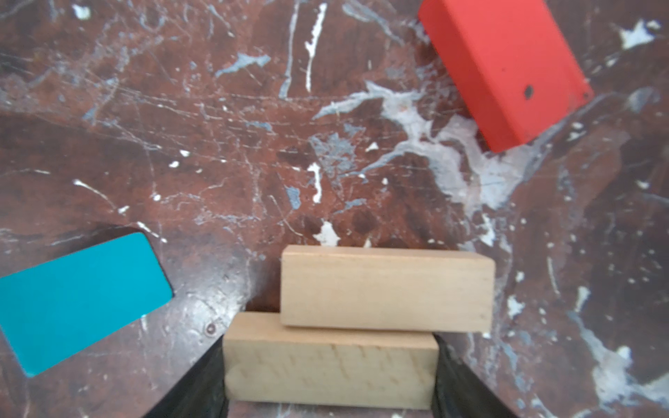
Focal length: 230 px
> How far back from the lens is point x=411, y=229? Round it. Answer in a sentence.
The depth is 10 cm.
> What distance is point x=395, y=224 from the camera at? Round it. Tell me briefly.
About 10 cm from the camera.
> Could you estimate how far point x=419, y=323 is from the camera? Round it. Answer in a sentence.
I'd estimate 8 cm.
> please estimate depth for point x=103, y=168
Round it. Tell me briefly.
Around 10 cm.
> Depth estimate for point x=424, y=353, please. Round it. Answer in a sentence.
The camera is 8 cm from point x=424, y=353.
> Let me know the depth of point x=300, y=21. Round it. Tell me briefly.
About 9 cm from the camera.
